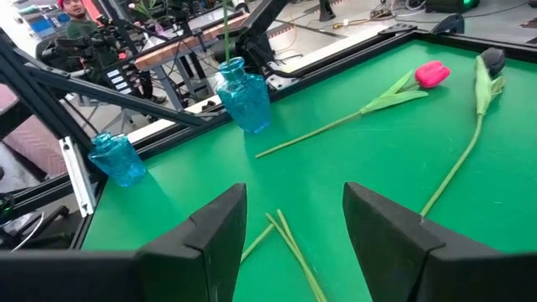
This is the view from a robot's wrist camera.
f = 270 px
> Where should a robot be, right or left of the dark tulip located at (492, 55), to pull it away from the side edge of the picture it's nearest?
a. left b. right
a.
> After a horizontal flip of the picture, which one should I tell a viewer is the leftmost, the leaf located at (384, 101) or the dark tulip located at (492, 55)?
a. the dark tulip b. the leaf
a.
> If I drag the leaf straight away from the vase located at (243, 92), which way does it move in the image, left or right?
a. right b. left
a.
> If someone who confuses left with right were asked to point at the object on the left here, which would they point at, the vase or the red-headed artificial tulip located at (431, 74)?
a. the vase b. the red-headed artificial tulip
b.
